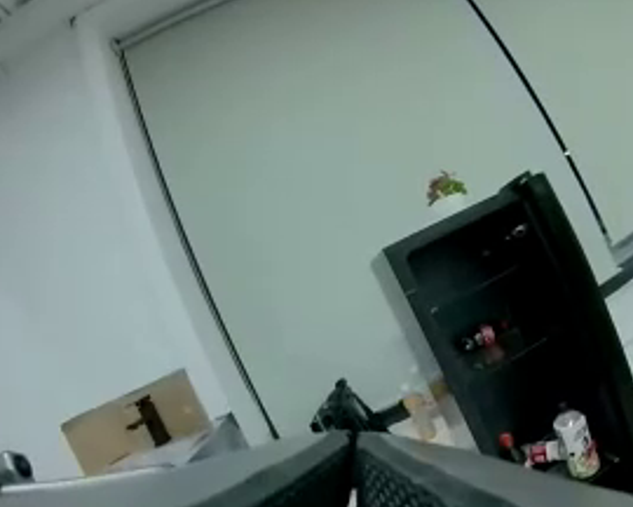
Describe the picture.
A tilted view of a room shows an open black mini fridge holding bottles, a small potted plant on top, pale blinds behind it and a cardboard-coloured item at the lower left.
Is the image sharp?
No, it is a bit soft and grainy, with little detail in the dark areas.
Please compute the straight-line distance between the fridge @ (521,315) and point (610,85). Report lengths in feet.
Approx. 5.1 feet
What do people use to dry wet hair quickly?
A hair dryer
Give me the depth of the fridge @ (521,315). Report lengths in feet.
Approx. 3.1 feet
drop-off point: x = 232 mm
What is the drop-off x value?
The drop-off x value is 232 mm.
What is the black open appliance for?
Keeping drinks and food cold
